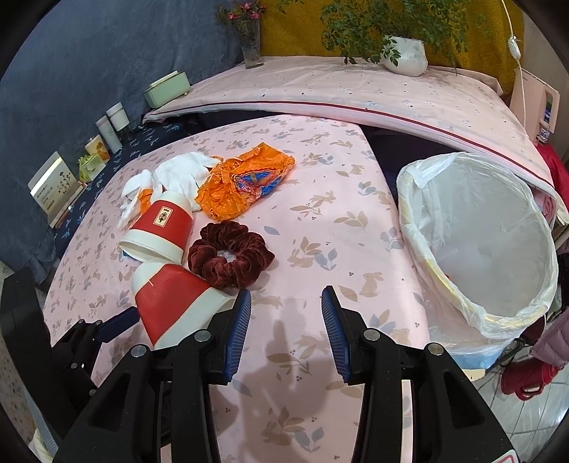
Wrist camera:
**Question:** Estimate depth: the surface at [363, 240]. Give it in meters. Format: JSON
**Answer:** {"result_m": 0.203}

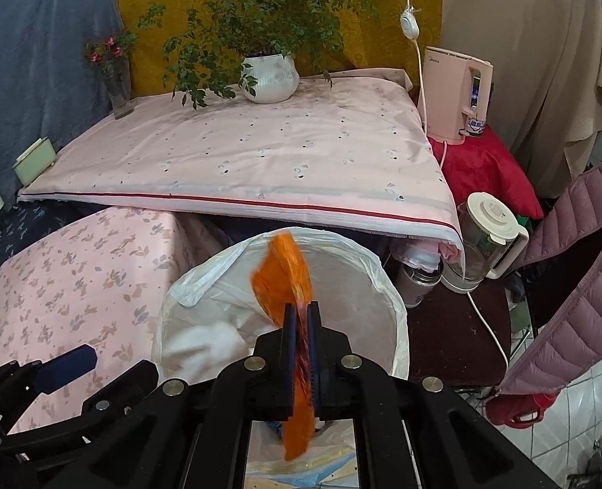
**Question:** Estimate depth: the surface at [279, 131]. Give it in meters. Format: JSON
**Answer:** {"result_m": 0.485}

